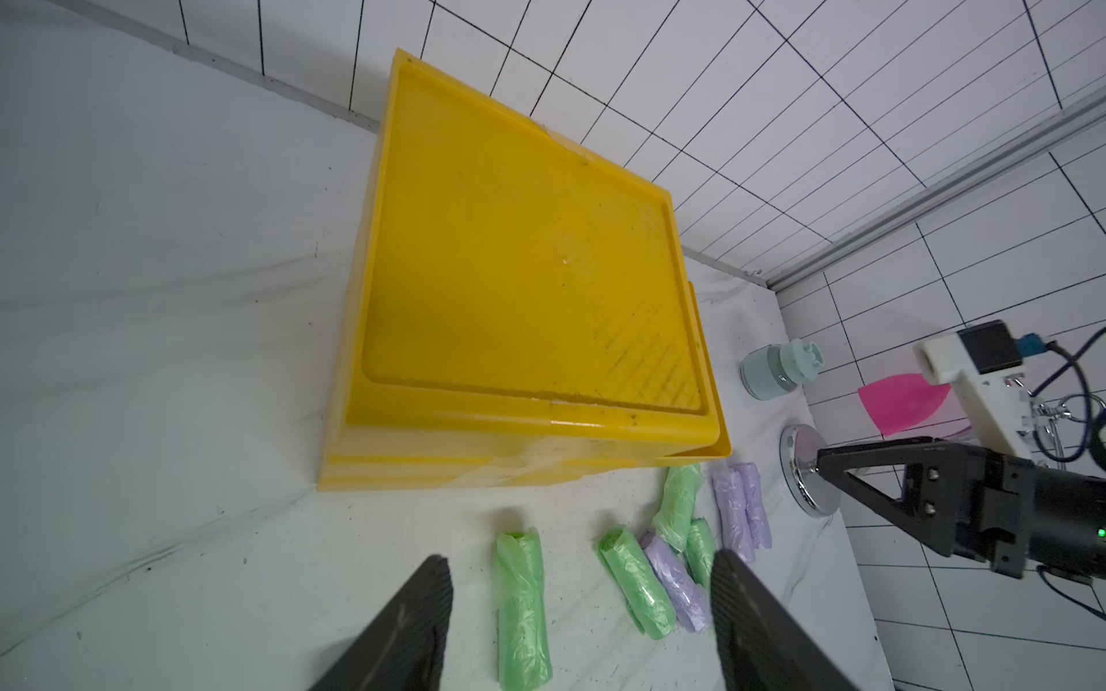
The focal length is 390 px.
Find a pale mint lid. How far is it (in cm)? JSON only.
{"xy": [800, 356], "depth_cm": 61.3}
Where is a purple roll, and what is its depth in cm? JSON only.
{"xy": [689, 598], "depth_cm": 41.9}
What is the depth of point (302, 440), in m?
0.304
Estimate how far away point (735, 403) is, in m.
0.644
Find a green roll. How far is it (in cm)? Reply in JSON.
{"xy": [520, 572], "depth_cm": 32.5}
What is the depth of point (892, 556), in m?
0.668
